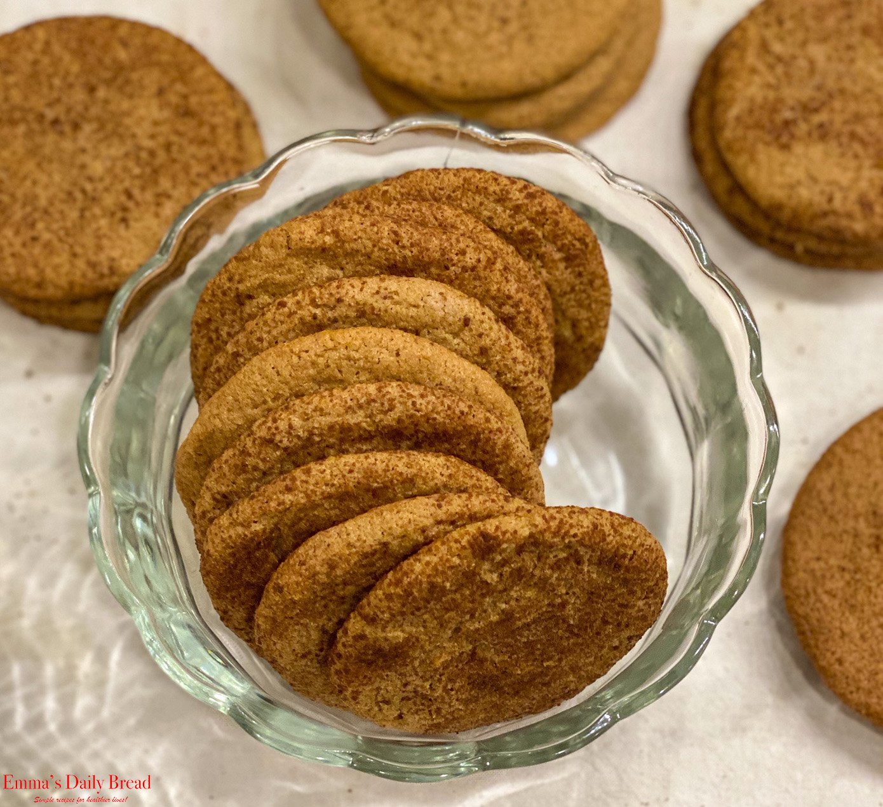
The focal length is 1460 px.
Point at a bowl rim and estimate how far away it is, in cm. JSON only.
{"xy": [500, 142], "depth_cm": 42.1}
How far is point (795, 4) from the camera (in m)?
0.479
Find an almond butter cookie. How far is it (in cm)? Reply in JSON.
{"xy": [402, 314], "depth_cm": 34.8}
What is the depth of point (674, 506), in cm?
43.4
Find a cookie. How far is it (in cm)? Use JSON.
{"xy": [363, 257], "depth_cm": 35.4}
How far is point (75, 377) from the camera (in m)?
0.476
